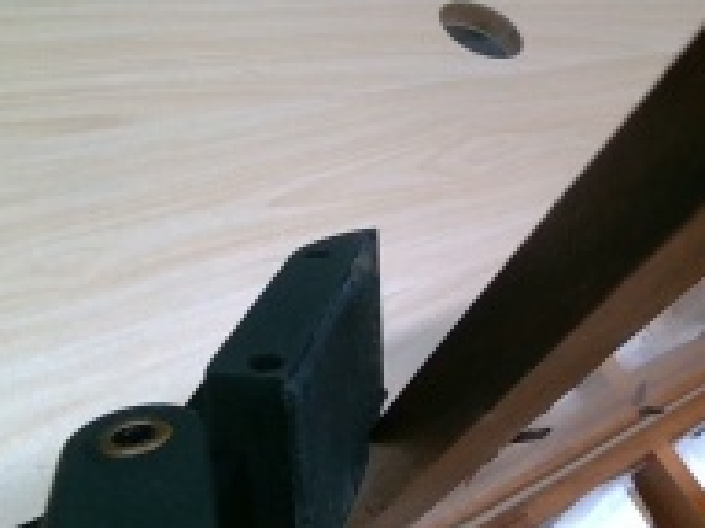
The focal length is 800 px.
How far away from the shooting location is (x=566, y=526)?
221 millimetres

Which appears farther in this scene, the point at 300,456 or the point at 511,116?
the point at 511,116

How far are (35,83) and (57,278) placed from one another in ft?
0.300

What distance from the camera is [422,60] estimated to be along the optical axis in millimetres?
406

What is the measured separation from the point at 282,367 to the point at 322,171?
268 mm

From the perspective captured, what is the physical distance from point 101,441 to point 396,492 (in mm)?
37

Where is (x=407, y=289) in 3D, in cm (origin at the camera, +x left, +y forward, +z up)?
(-2.2, 31.1, -1.0)

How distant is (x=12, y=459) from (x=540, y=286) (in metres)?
0.210

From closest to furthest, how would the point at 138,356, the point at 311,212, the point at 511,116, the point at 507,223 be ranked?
the point at 138,356 < the point at 311,212 < the point at 507,223 < the point at 511,116

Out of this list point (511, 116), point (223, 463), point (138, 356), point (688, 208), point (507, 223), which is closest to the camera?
point (688, 208)

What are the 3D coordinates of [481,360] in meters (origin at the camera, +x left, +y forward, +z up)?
(-0.012, 0.076, -0.009)

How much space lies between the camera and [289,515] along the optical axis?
0.248ft

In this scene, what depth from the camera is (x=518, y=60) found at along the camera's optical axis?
1.411 feet

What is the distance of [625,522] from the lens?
225 mm

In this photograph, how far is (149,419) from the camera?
73mm

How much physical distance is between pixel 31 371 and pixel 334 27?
223 millimetres

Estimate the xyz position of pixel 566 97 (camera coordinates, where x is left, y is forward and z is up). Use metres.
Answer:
(-0.116, 0.421, 0.090)

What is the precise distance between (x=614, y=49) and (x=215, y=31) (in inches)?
9.33

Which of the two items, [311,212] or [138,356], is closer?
[138,356]

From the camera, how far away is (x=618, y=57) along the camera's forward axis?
462mm

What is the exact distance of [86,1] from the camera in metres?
0.365

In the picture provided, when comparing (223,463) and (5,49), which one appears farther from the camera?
(5,49)

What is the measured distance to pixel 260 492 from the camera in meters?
0.076
